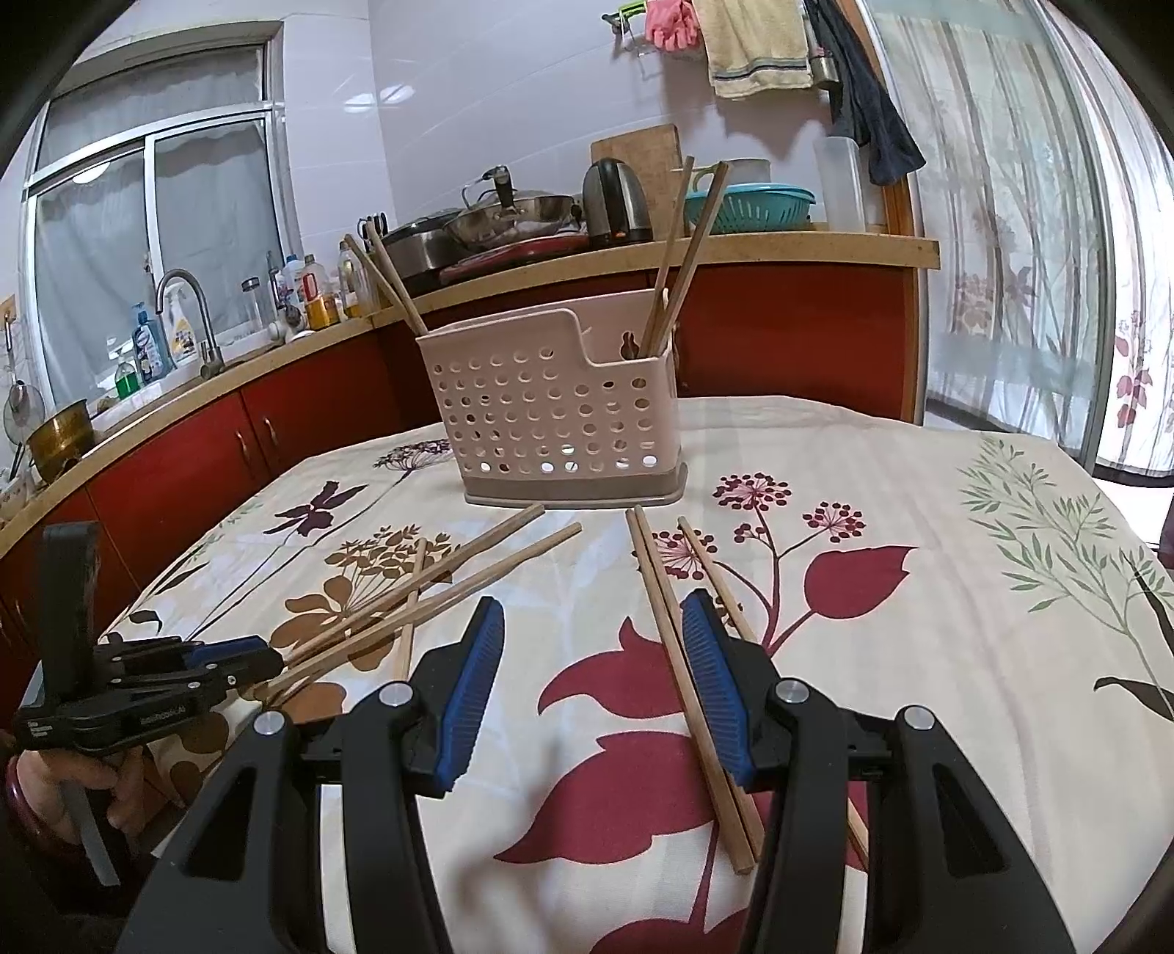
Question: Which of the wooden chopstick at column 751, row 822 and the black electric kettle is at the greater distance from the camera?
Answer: the black electric kettle

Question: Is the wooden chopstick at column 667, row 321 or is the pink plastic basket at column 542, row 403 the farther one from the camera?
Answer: The pink plastic basket sits farther back.

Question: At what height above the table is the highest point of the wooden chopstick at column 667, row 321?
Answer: Its top is 0.210 m up.

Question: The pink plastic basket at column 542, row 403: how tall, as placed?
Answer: It's 0.140 m tall.

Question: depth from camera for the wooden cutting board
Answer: It's about 0.899 m away.

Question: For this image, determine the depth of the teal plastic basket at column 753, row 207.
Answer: Roughly 0.689 m from the viewpoint.

